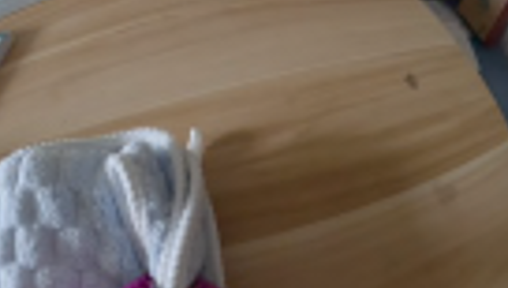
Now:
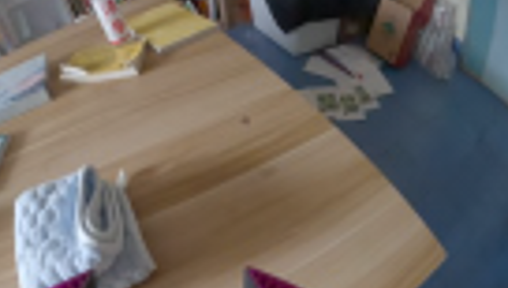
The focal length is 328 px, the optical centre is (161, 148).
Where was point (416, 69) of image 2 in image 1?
[501, 55]
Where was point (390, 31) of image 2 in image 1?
[484, 5]
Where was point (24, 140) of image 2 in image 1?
[33, 42]
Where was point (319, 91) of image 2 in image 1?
hidden
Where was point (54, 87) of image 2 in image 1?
out of view
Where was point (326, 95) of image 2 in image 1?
hidden
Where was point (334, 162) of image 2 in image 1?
out of view
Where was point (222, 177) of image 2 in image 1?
[381, 186]
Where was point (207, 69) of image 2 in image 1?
out of view
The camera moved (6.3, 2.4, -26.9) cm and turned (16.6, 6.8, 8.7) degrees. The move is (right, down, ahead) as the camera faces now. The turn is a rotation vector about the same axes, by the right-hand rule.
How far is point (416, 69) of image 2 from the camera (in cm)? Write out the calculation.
Same point in image 1: (501, 55)
Lens distortion: too large to triangulate
Depth ≈ 148.2 cm
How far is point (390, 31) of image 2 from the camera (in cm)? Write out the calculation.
Same point in image 1: (484, 5)
Lens distortion: too large to triangulate
Depth ≈ 146.6 cm
